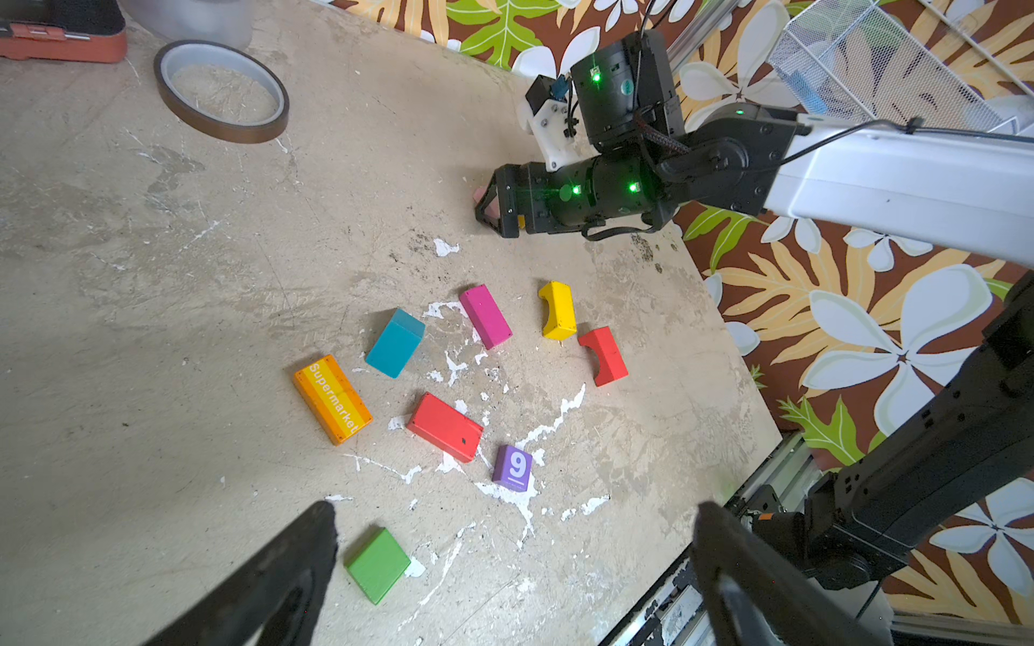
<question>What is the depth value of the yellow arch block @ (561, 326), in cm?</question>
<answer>Seen from the camera, the yellow arch block @ (561, 326) lies at a depth of 40.4 centimeters.</answer>
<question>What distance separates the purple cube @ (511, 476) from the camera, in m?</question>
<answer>Looking through the camera, the purple cube @ (511, 476) is about 0.319 meters away.</answer>
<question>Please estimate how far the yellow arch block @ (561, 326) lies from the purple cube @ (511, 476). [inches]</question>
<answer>Between the yellow arch block @ (561, 326) and the purple cube @ (511, 476), the distance is 6.2 inches.</answer>
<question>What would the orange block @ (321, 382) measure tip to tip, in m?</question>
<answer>The actual length of the orange block @ (321, 382) is close to 0.057 meters.</answer>
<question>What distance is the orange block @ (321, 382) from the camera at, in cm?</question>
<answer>The orange block @ (321, 382) lies at roughly 26.3 centimeters from the camera.</answer>
